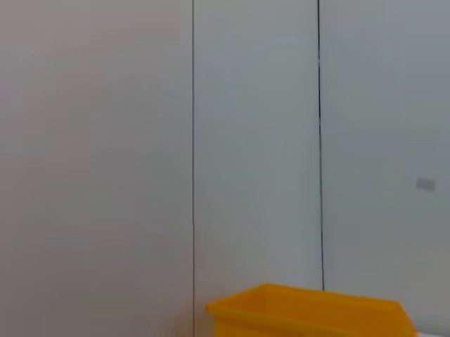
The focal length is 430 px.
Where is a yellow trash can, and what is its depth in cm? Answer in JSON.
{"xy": [310, 312], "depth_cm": 56.2}
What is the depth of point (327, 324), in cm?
54.9
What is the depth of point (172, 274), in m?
0.54
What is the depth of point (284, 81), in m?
0.80
